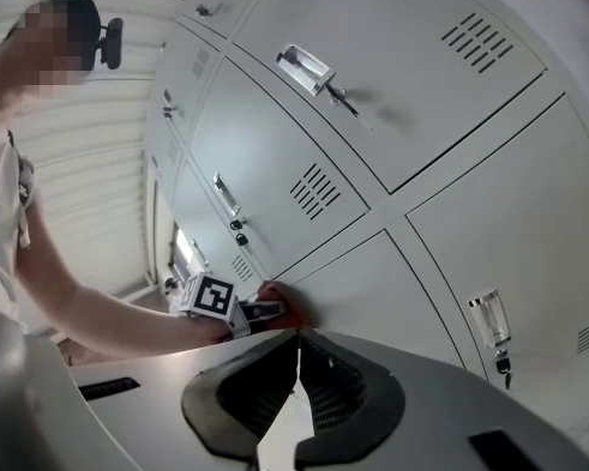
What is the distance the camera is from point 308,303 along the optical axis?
1.132ft

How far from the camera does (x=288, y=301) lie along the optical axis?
1.178 feet

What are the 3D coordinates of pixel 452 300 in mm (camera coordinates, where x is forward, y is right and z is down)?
(187, 209, 83)

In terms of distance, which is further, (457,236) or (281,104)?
(281,104)

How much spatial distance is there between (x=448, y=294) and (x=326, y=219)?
19.8cm

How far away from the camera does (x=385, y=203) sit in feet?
0.698

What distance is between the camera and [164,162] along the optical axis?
60.2cm

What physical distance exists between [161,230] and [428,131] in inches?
116.45

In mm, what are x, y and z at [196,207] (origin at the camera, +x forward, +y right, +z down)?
(516, -301, -87)

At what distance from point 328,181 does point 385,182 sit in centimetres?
7.8

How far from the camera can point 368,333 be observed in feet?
0.921

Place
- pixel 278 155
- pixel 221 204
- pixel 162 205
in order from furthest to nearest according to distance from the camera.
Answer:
pixel 162 205 > pixel 221 204 > pixel 278 155

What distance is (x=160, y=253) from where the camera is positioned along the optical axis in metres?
2.535

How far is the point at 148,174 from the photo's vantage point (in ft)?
5.698

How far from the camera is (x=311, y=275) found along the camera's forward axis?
1.048 ft

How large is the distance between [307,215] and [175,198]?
58.2cm

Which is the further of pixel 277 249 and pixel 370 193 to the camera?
pixel 277 249

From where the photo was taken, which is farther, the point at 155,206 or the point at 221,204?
the point at 155,206

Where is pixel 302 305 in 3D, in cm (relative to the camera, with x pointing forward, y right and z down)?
(35.6, 1.7, 14.3)

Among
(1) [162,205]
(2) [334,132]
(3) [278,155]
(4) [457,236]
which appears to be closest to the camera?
(4) [457,236]

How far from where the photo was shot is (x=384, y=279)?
240 millimetres

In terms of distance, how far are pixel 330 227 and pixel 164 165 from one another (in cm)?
71.5

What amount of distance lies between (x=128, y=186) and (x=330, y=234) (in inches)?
101.23
